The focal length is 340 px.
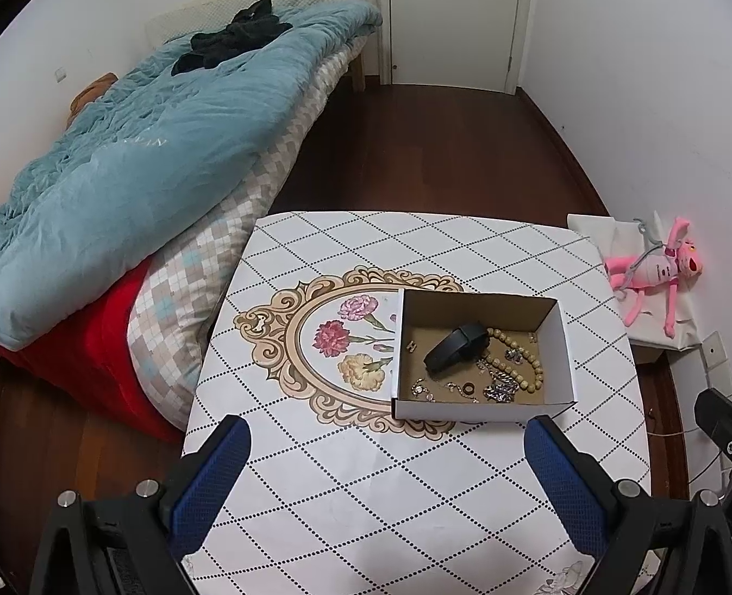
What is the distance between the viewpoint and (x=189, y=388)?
0.396 metres

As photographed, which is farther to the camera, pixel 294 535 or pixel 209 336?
pixel 209 336

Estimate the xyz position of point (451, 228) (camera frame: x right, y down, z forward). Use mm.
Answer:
(127, -105, 481)

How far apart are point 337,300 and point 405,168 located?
1.073 metres

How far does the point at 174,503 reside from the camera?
0.197ft

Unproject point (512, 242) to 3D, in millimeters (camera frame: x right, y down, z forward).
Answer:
(217, -85, 460)

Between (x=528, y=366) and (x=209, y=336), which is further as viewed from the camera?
(x=209, y=336)

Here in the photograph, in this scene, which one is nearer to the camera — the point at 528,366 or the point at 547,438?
the point at 547,438

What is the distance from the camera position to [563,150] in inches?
52.16

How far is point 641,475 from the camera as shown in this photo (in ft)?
0.813

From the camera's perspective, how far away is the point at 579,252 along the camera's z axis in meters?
0.445

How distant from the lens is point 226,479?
8.6cm

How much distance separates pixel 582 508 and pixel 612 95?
142.9 centimetres

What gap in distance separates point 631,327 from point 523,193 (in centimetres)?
77.3

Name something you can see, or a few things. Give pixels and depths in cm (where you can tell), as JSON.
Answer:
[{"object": "black band", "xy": [455, 346]}, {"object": "table", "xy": [382, 495], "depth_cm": 28.5}, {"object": "white door", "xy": [452, 11]}, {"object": "open cardboard box", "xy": [482, 364], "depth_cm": 35.5}, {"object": "light blue duvet", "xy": [127, 179], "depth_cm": 37.1}]

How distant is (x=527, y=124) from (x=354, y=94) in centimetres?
107.3

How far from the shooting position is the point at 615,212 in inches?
37.68

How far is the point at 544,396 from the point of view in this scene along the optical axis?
32.3cm
